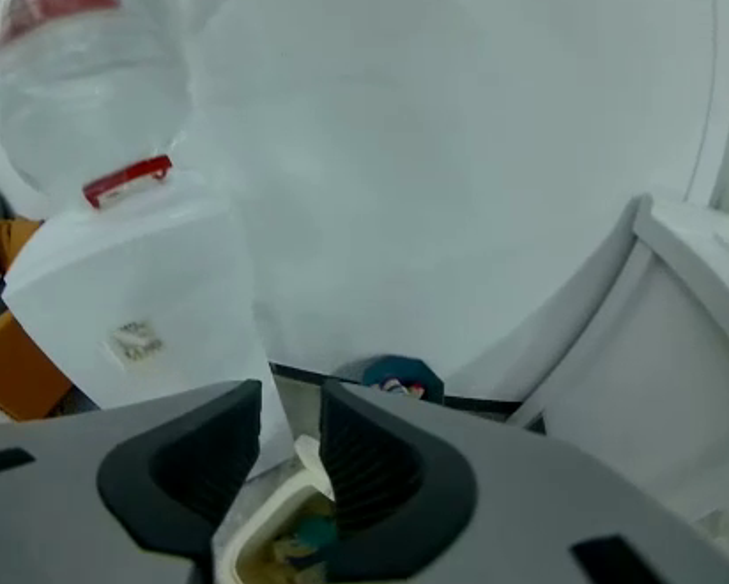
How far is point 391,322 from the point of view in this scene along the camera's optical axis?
68.4 cm

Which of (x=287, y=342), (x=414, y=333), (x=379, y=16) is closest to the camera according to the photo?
(x=379, y=16)

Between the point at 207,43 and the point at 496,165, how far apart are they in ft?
1.804

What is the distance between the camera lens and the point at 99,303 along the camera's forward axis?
0.208 m

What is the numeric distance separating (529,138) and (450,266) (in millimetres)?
274

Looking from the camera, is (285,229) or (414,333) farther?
(414,333)

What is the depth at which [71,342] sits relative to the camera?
201mm

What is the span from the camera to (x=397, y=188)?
459 millimetres

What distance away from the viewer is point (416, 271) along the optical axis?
0.573 meters

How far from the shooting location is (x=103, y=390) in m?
0.261

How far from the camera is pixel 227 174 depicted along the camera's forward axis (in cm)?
47.5

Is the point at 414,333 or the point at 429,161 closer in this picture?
the point at 429,161

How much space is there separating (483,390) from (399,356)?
30.5 centimetres

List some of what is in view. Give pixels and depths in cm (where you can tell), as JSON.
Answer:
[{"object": "label", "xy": [137, 337], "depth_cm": 26.0}, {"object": "white cabinet", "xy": [153, 269]}]

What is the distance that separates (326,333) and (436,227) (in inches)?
16.80

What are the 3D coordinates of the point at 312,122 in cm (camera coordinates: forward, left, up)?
(39.2, 7.8, 28.6)

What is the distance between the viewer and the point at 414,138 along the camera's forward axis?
0.395 meters

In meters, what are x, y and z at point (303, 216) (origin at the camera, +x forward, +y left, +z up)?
(0.521, 0.122, 0.154)
